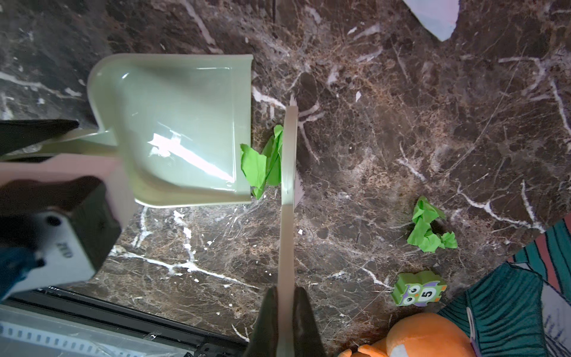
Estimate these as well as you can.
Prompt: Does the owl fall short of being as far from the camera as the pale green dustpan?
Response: No

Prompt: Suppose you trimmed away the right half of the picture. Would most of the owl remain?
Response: No

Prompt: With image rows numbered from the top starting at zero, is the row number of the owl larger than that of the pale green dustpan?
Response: Yes

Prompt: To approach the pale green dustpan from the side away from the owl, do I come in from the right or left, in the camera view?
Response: Left

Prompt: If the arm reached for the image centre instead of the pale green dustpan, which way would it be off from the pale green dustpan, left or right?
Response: Right

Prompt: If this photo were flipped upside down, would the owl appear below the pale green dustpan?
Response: No

